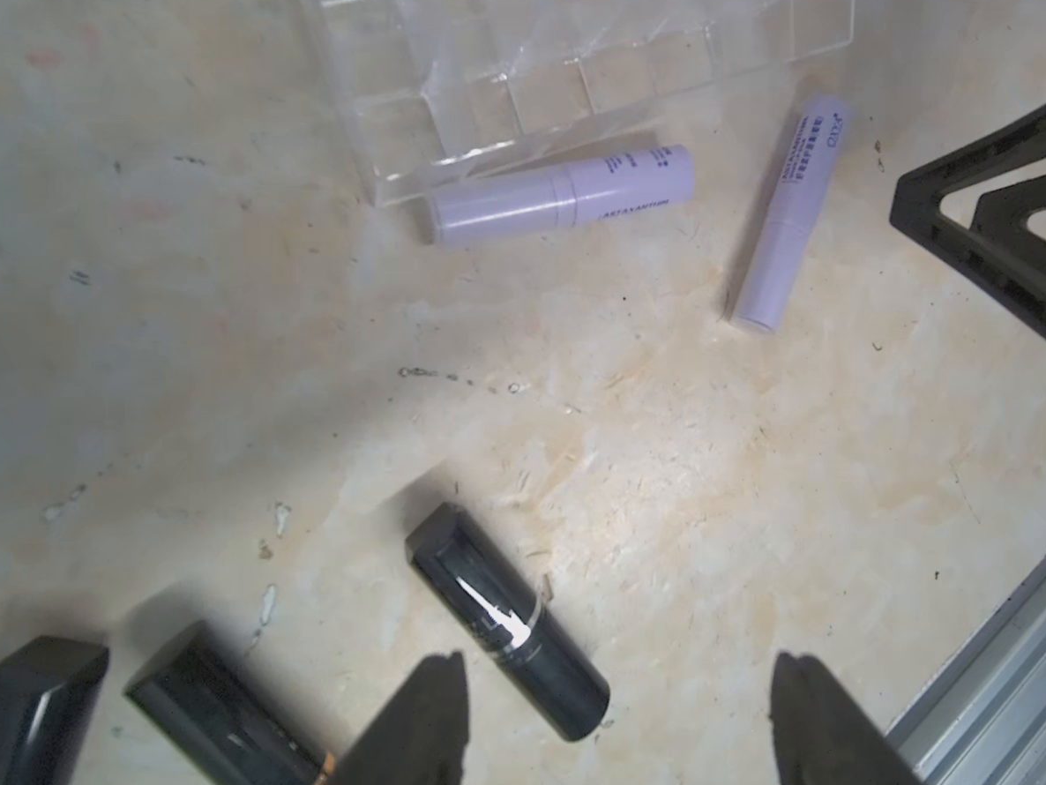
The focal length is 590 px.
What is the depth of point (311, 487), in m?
0.156
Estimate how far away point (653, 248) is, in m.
0.192
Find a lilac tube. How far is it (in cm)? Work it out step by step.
Location: (803, 185)
Edge pixels: (751, 331), (833, 96)
Size in pixels = sqrt((833 - 751)**2 + (331 - 96)**2) = 249 px
True size ~ 8.3 cm
Distance = focal length * true size / size in pixels = 590 * 8.3 / 249 = 19.7 cm
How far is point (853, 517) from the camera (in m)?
0.232
